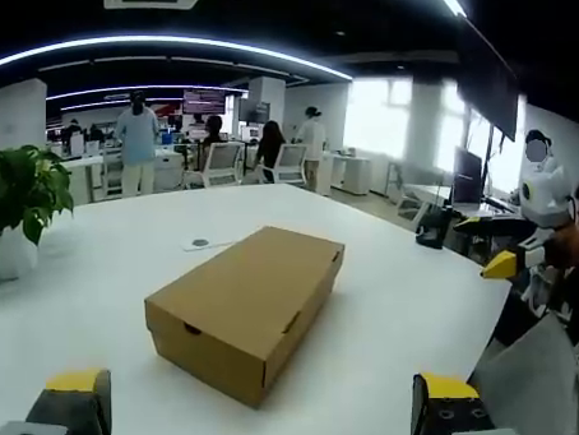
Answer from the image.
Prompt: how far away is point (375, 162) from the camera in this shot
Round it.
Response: 184 inches

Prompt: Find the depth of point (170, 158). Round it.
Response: 112 inches

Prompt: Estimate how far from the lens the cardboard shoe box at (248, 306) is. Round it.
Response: 11 inches

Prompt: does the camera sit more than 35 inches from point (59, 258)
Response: no

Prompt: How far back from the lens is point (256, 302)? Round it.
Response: 11 inches

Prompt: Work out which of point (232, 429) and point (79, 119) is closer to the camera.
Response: point (232, 429)

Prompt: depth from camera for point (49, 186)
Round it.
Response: 16 inches

